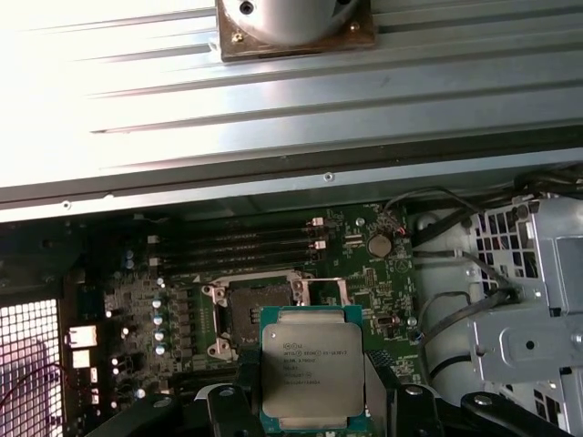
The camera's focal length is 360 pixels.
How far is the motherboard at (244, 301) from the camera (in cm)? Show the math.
Actual size ≈ 29.8 cm
Edges: (81, 318), (414, 284)
Size in pixels = √((414 - 81)² + (318 - 284)²) = 335 px
Distance = focal length × actual size / size in pixels = 360 × 29.8 / 335 = 32.0 cm
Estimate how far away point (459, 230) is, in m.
0.346
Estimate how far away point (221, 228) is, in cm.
33.4
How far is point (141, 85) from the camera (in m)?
0.359
